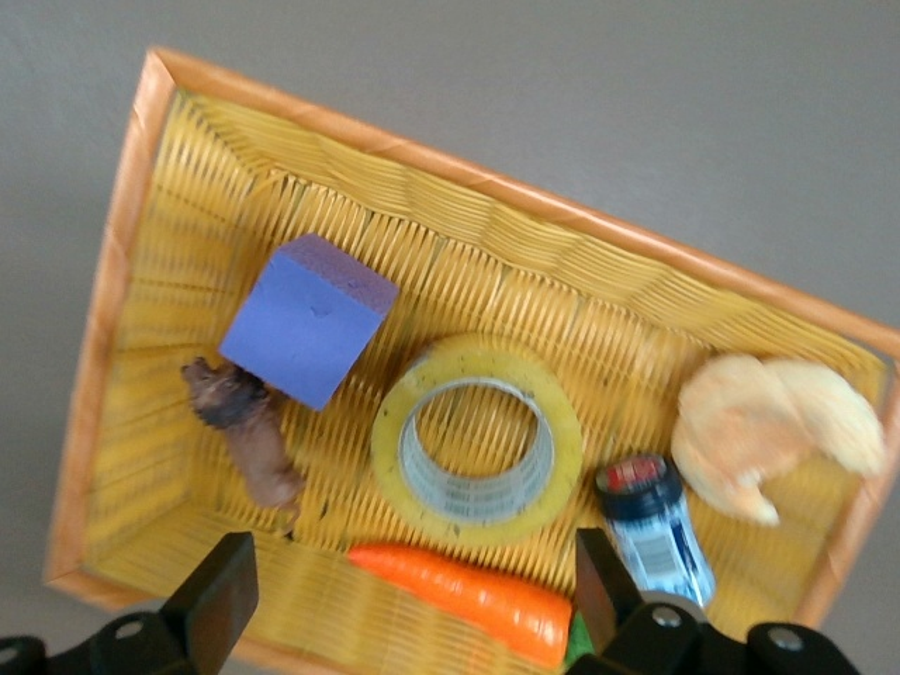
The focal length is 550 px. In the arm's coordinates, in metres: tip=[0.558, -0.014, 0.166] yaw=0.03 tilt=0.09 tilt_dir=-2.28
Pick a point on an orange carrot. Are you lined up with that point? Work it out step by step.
Orange carrot: pixel (513, 611)
Spot straight below the gripper: (449, 386)
Error right in the image ≈ 0.039 m
Error up in the image ≈ -0.132 m
Image right, in the arm's axes = (cos(yaw), sin(yaw)) = (cos(0.03), sin(0.03)) = (1.000, 0.030)
Image up, in the arm's axes = (-sin(yaw), cos(yaw)) = (-0.030, 1.000)
Move = error right * image right + error up * image up = 0.039 * (1.000, 0.030) + (-0.132) * (-0.030, 1.000) = (0.043, -0.131) m
Goal = tip + move = (0.558, -0.014) + (0.043, -0.131) = (0.601, -0.145) m
Distance to move = sqrt(0.043^2 + (-0.131)^2) = 0.138 m
Lined up (within 0.02 m)? 0.138 >= 0.02, so no
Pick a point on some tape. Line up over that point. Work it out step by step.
Tape: pixel (485, 509)
Spot straight below the gripper: (449, 386)
Error right in the image ≈ 0.021 m
Error up in the image ≈ -0.060 m
Image right, in the arm's axes = (cos(yaw), sin(yaw)) = (cos(0.03), sin(0.03)) = (1.000, 0.030)
Image up, in the arm's axes = (-sin(yaw), cos(yaw)) = (-0.030, 1.000)
Move = error right * image right + error up * image up = 0.021 * (1.000, 0.030) + (-0.060) * (-0.030, 1.000) = (0.023, -0.059) m
Goal = tip + move = (0.558, -0.014) + (0.023, -0.059) = (0.581, -0.073) m
Distance to move = sqrt(0.023^2 + (-0.059)^2) = 0.063 m
Lined up to begin with (within 0.02 m)? 0.063 >= 0.02, so no
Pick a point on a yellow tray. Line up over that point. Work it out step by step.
Yellow tray: pixel (235, 168)
Spot straight below the gripper: (449, 386)
Error right in the image ≈ -0.111 m
Error up in the image ≈ 0.127 m
Image right, in the arm's axes = (cos(yaw), sin(yaw)) = (cos(0.03), sin(0.03)) = (1.000, 0.030)
Image up, in the arm's axes = (-sin(yaw), cos(yaw)) = (-0.030, 1.000)
Move = error right * image right + error up * image up = -0.111 * (1.000, 0.030) + 0.127 * (-0.030, 1.000) = (-0.115, 0.124) m
Goal = tip + move = (0.558, -0.014) + (-0.115, 0.124) = (0.443, 0.110) m
Distance to move = sqrt((-0.115)^2 + 0.124^2) = 0.169 m
Lined up to begin with (within 0.02 m)? 0.169 >= 0.02, so no
